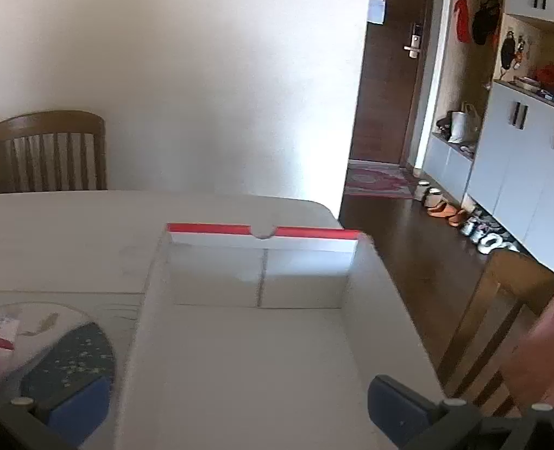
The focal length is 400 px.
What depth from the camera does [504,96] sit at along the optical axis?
2.112m

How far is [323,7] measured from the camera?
121.1 cm

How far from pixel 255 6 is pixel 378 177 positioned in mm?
2064

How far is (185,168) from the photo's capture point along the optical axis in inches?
55.93

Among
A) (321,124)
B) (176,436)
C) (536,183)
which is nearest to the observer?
(176,436)

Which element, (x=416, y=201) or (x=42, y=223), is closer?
(x=42, y=223)

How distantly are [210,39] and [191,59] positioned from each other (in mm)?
92

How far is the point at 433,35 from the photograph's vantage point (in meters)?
2.707

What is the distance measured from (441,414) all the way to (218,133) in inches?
53.88

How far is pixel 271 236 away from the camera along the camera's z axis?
40.7 cm

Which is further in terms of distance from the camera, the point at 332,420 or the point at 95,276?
the point at 95,276

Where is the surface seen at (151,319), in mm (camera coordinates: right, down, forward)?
(-103, 77, 315)

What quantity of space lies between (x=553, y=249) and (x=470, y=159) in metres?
0.953

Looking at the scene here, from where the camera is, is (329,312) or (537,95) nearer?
(329,312)

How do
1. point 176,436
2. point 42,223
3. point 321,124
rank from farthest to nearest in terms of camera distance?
1. point 321,124
2. point 42,223
3. point 176,436

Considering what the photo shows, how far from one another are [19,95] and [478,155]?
99.87 inches

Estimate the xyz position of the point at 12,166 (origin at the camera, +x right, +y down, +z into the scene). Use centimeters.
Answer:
(-92.1, -24.2, 120.5)

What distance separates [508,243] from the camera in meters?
2.156

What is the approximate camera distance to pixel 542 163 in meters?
1.827

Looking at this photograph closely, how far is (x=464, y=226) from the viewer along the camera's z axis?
2.445m

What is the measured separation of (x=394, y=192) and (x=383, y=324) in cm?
262.0

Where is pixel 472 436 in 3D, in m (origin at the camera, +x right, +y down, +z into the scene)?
(0.044, 0.044, 0.072)

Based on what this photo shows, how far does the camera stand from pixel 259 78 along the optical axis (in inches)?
51.47
